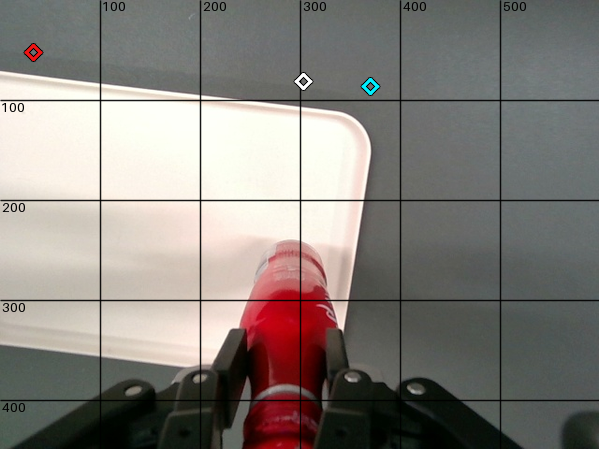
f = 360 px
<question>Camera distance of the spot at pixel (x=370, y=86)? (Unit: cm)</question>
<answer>32.3</answer>
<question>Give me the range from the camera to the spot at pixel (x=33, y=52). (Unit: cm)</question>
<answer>31.8</answer>
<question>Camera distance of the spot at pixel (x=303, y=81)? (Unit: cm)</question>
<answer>32.2</answer>
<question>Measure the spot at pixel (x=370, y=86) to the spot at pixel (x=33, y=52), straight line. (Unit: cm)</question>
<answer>30.1</answer>
